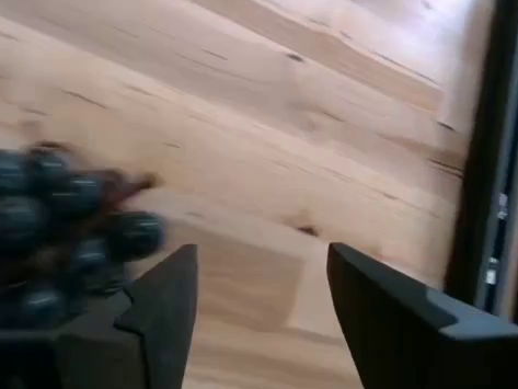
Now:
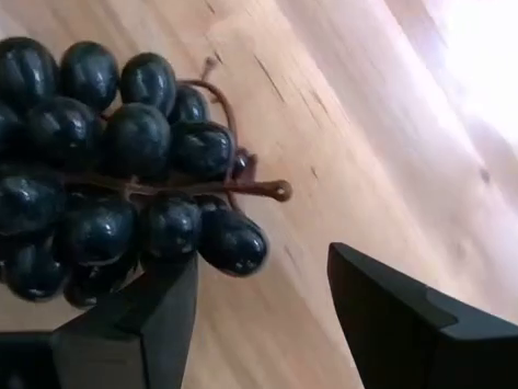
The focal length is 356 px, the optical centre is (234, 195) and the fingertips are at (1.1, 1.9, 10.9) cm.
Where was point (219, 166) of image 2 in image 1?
[94, 204]
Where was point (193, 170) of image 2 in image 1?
[78, 215]
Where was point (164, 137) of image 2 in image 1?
[34, 212]
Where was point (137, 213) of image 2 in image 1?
[54, 274]
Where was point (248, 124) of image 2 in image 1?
[92, 145]
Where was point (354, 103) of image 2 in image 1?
[165, 72]
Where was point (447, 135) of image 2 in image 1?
[249, 46]
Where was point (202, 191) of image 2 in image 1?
[94, 223]
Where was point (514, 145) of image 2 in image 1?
[299, 19]
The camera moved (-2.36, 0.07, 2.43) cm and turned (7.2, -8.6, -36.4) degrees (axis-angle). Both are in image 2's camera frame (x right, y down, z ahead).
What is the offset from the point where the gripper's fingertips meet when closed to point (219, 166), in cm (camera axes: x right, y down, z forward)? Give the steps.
In image 1: (94, 204)
Lens distortion: small
Without the rotation = (94, 204) rotated by (-7.2, 8.6, 36.4) degrees = (157, 180)
Parallax in x = 157 - 219 = -62 px
Pixels from centre = 157 - 234 = -77 px
Depth = (focal length · move right - pixels from centre · move ahead) / parallax = (356 · (-2.36) - (-77) · 2.43) / (-62) = (-840.16 - (-187.11)) / (-62) = -653.05 / (-62) = 10.5 cm
Right of the camera = (x - centre x) · depth / focal length = (219 - 234) · 10.5 / 356 = -0.4 cm
Down from the camera = (y - centre y) · depth / focal length = (166 - 195) · 10.5 / 356 = -0.9 cm
Offset = (right, down, depth) - fingertips = (-0.4, -0.9, 10.5) - (1.1, 1.9, 10.9) = (-1.5, -2.8, -0.4) cm
Would closing now pinch that exact spot? no
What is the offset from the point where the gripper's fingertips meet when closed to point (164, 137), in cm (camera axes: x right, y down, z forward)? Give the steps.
In image 1: (34, 212)
Lens distortion: small
Without the rotation = (34, 212) rotated by (-7.2, 8.6, 36.4) degrees = (110, 154)
Parallax in x = 110 - 164 = -54 px
Pixels from centre = 110 - 234 = -124 px
Depth = (focal length · move right - pixels from centre · move ahead) / parallax = (356 · (-2.36) - (-124) · 2.43) / (-54) = (-840.16 - (-301.32)) / (-54) = -538.84 / (-54) = 10.0 cm
Right of the camera = (x - centre x) · depth / focal length = (164 - 234) · 10.0 / 356 = -2.0 cm
Down from the camera = (y - centre y) · depth / focal length = (137 - 195) · 10.0 / 356 = -1.6 cm
Offset = (right, down, depth) - fingertips = (-2.0, -1.6, 10.0) - (1.1, 1.9, 10.9) = (-3.1, -3.5, -0.9) cm
Would closing now pinch that exact spot? no
